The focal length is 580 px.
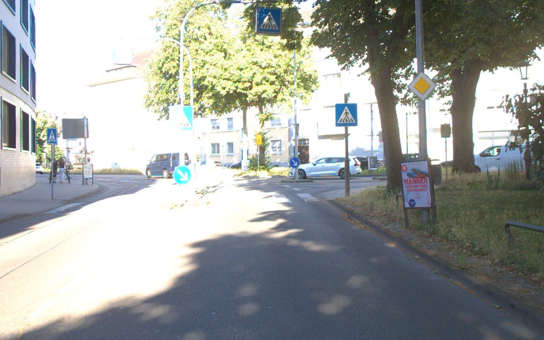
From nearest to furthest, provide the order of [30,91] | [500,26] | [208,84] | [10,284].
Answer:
[10,284], [500,26], [30,91], [208,84]

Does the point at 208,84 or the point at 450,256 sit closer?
the point at 450,256

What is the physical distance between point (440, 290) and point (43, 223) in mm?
11124

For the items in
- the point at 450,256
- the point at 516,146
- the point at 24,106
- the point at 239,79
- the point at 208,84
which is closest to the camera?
the point at 450,256

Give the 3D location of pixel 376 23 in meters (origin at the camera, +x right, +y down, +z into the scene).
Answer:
(2.95, -3.94, 16.19)

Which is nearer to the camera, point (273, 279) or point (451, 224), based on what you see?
point (273, 279)

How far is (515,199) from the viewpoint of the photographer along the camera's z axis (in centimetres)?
1255

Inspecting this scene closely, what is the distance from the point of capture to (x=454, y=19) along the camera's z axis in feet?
58.0

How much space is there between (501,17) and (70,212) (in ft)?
44.9

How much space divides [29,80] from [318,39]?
18.6 meters

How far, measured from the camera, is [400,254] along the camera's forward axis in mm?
9258

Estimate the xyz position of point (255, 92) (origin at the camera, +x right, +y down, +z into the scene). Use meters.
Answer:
(-1.22, -5.53, 42.87)

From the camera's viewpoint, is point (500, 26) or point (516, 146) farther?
point (500, 26)

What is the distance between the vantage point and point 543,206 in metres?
11.4

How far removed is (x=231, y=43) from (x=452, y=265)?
41.3 metres

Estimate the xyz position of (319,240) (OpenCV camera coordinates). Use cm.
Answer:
(87, 125, 1072)

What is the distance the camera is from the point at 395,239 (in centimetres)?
1067

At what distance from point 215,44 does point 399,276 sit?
1621 inches

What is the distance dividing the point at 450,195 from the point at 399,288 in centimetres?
842

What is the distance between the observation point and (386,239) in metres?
10.9

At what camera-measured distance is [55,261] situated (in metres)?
8.53

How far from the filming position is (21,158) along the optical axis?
27632 mm

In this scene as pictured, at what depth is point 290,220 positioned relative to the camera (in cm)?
1386
